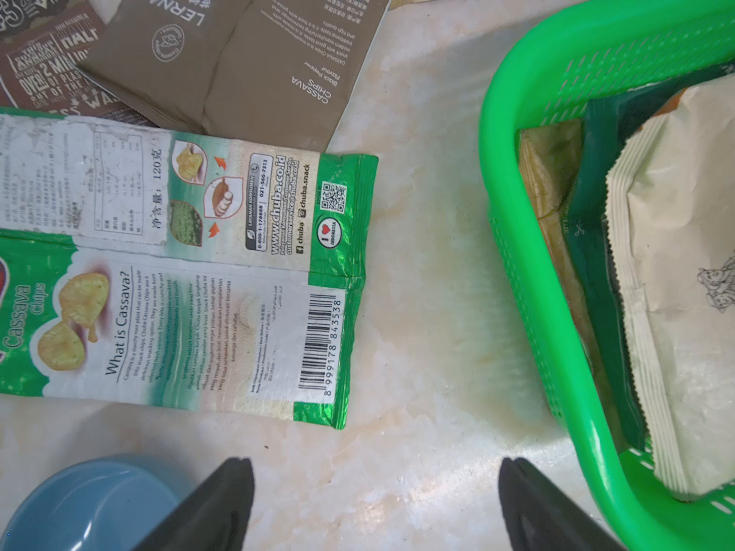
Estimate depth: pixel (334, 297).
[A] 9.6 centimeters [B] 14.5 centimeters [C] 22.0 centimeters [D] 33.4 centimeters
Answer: C
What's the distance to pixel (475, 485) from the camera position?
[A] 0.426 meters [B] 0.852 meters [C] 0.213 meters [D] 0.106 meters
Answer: C
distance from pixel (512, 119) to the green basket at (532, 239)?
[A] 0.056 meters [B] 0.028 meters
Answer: A
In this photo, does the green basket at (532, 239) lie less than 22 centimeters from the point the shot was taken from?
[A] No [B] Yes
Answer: B
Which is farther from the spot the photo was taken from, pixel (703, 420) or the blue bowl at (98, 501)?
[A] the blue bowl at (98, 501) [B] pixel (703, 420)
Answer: A
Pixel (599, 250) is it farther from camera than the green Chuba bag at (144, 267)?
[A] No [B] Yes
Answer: A
